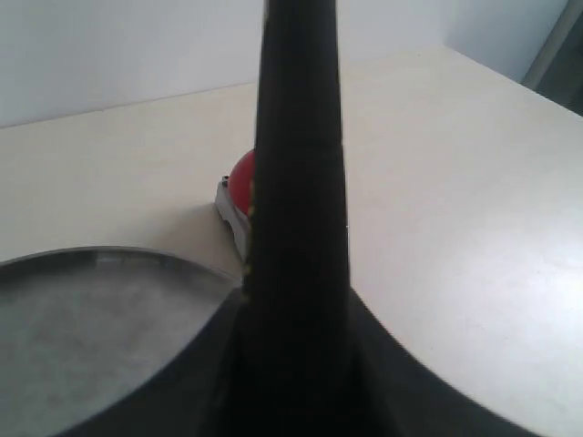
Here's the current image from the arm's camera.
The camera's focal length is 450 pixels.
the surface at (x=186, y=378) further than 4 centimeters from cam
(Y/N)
Y
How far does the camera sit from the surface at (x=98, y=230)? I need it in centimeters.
33 centimeters
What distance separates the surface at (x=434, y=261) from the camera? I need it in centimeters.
38 centimeters
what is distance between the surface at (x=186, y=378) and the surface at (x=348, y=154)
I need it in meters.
0.42 meters
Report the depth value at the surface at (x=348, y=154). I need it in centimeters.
48 centimeters
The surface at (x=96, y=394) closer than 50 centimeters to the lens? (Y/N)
Y
